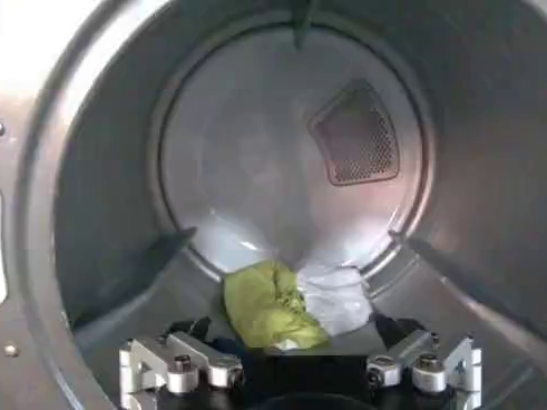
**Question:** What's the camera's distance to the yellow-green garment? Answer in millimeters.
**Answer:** 72

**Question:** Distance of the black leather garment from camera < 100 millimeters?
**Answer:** No black leather garment in this image.

